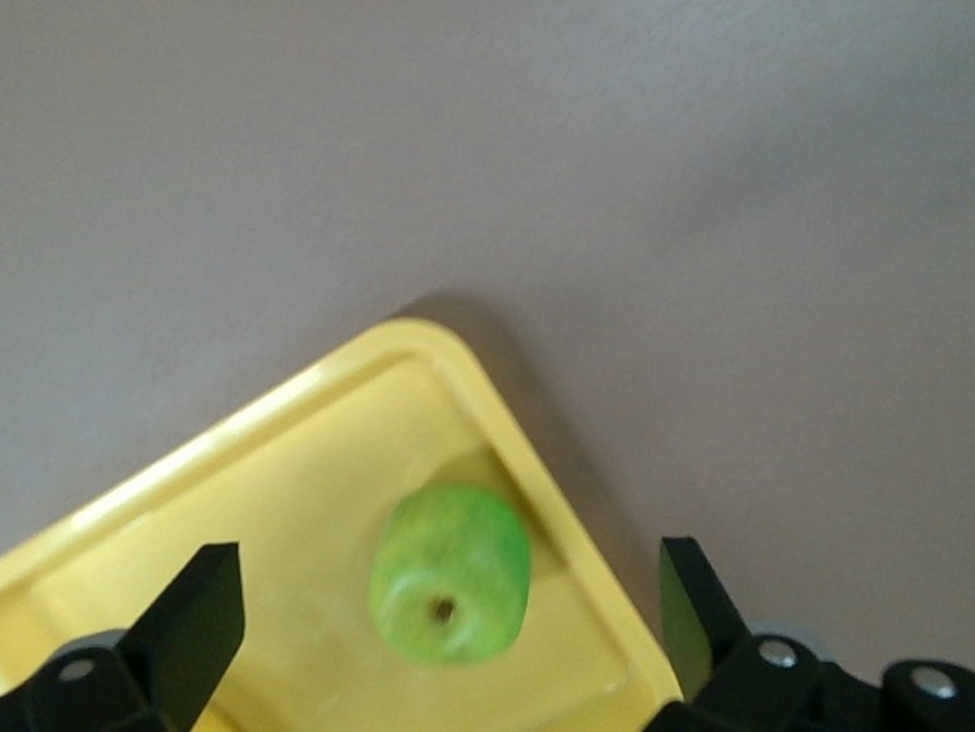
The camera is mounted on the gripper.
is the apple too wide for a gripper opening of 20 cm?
nope
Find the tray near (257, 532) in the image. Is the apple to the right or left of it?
right
